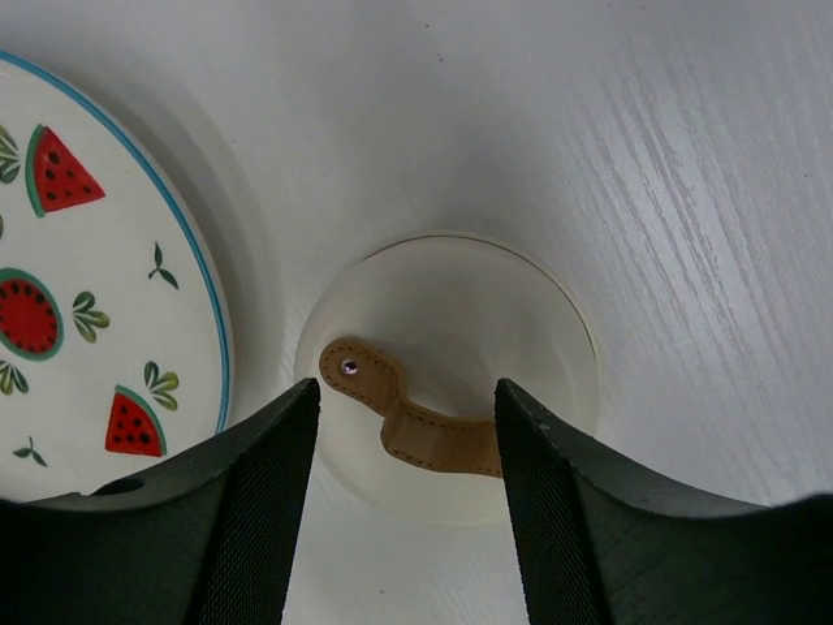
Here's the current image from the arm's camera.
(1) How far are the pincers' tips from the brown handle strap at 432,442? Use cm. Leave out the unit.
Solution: 1.9
